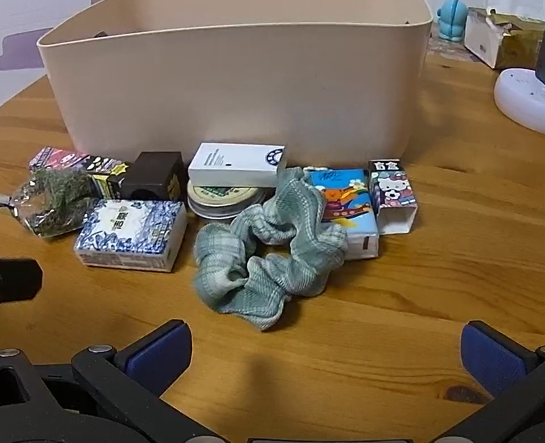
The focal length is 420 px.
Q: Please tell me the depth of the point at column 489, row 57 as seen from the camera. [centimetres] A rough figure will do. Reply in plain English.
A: The estimated depth of the point at column 489, row 57 from the camera is 48 cm.
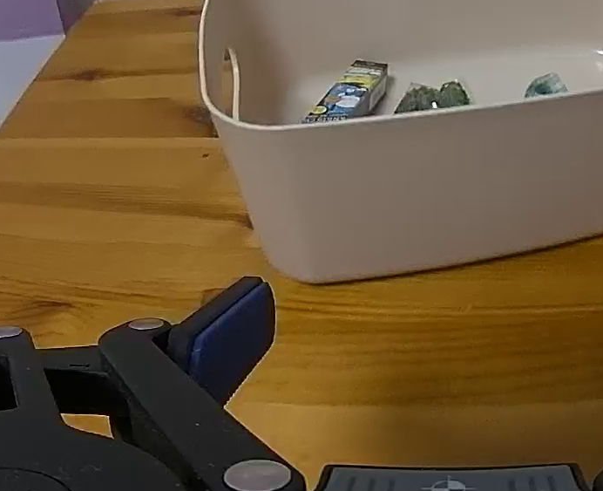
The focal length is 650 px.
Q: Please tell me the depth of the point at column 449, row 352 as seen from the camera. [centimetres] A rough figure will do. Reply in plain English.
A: The estimated depth of the point at column 449, row 352 from the camera is 31 cm.
